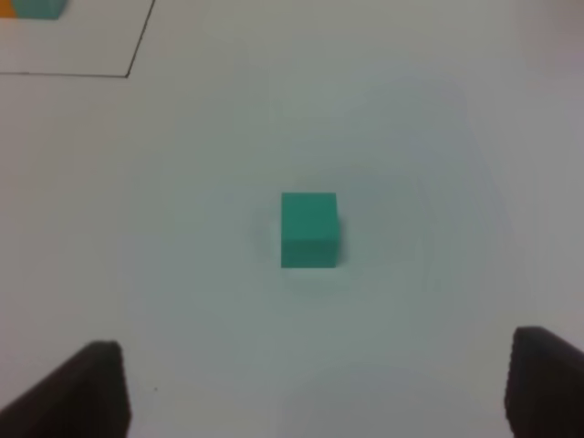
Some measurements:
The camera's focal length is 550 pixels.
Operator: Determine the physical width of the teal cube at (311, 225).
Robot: 1.6 inches
